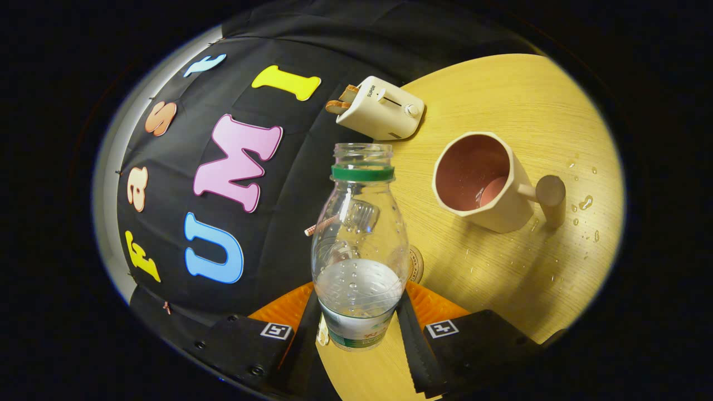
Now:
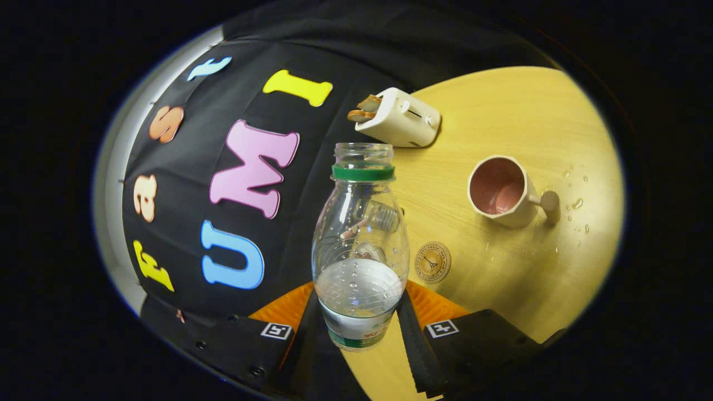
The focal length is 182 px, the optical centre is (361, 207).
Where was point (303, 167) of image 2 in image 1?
[285, 161]
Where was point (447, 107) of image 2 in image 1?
[432, 98]
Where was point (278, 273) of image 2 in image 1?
[257, 268]
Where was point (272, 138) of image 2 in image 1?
[255, 132]
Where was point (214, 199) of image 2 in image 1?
[197, 191]
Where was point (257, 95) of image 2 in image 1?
[246, 90]
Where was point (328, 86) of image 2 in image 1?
[317, 80]
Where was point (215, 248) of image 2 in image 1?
[197, 240]
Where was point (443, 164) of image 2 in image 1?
[422, 156]
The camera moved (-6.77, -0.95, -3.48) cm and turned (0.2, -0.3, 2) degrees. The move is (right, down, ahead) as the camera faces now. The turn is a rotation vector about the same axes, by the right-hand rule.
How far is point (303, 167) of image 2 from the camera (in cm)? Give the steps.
Match in image 1: (285, 161)
Lens distortion: too large to triangulate
Estimated depth ≈ 64.3 cm
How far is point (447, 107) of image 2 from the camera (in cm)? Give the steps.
Match in image 1: (432, 98)
Lens distortion: too large to triangulate
Estimated depth ≈ 41.9 cm
